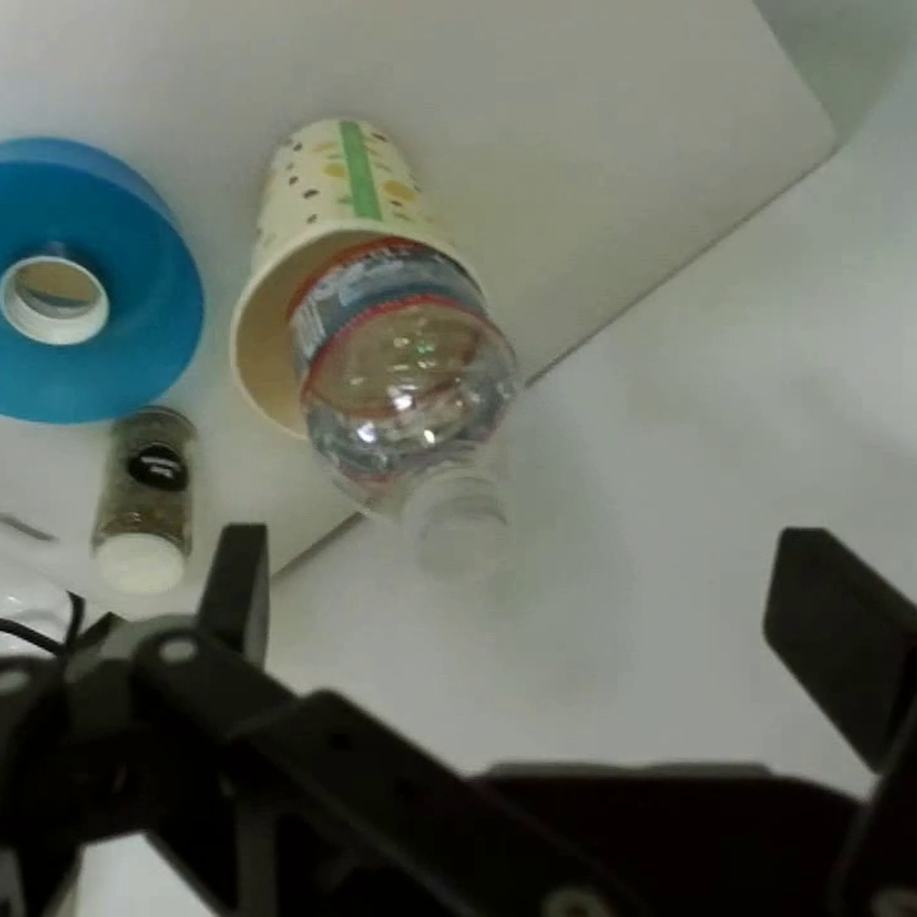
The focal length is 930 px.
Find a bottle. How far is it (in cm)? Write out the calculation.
Position in the image: (403, 354)
Opposite edges: (374, 242), (455, 579)
Size in the image = sqrt((455 - 374)^2 + (579 - 242)^2) = 347 px
Real size ≈ 9.6 cm
Depth = focal length * real size / size in the image = 930 * 9.6 / 347 = 25.7 cm
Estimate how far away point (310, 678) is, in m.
0.498
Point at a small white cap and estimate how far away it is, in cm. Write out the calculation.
Position in the image: (136, 558)
Opposite edges: (97, 563), (185, 563)
Size in the image = 185 - 97 = 88 px
Real size ≈ 3.7 cm
Depth = focal length * real size / size in the image = 930 * 3.7 / 88 = 39.1 cm
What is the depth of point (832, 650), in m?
0.139
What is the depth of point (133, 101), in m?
0.352
